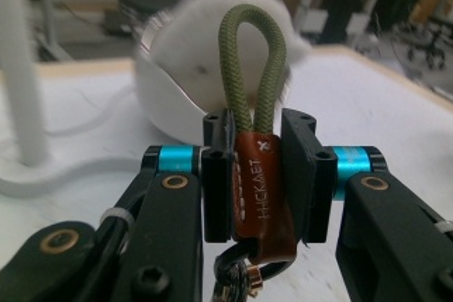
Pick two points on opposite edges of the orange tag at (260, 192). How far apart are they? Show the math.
Physical span ≈ 4.0 cm
Endpoints: (255, 132), (267, 261)
Span in the image = √((267 - 255)² + (261 - 132)²) = 130 px
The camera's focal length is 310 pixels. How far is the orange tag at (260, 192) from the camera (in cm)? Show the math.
Distance = focal length × physical span / span in the image = 310 × 4.0 / 130 = 9.5 cm
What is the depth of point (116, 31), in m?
2.11
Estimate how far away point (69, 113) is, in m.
0.30
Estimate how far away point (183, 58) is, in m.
0.23
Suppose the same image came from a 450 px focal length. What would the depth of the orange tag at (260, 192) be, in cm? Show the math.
Distance = focal length × physical span / span in the image = 450 × 4.0 / 130 = 13.8 cm
